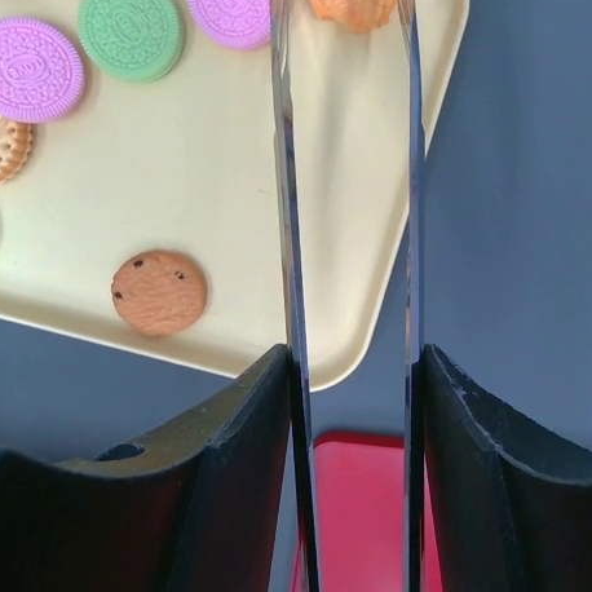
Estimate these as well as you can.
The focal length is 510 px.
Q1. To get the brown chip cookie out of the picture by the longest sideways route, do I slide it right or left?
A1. right

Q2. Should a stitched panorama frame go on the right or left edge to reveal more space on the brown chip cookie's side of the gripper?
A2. left

